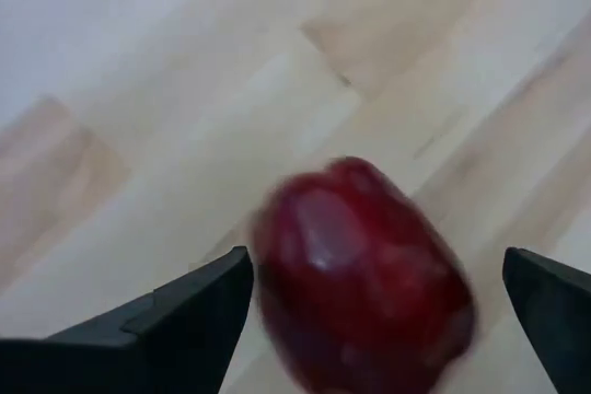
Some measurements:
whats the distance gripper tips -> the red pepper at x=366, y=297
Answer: about 11 millimeters
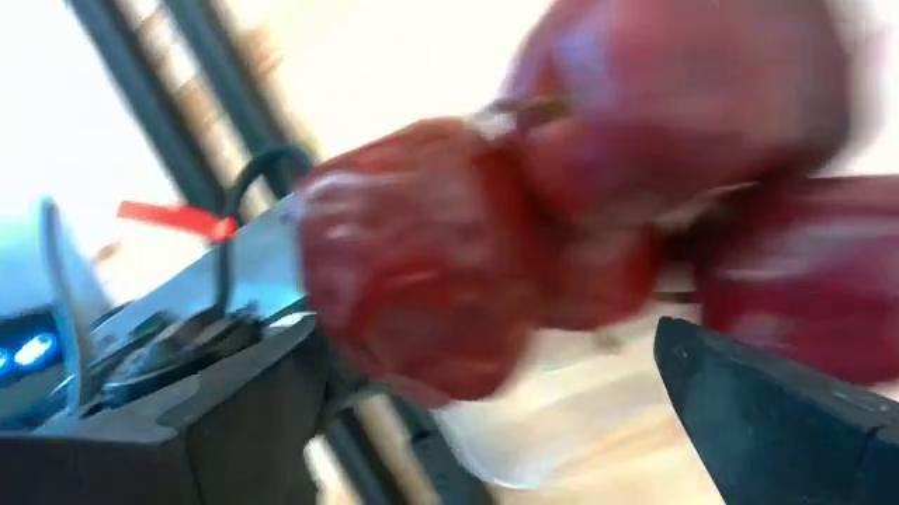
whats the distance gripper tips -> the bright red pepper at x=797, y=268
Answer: about 85 millimeters
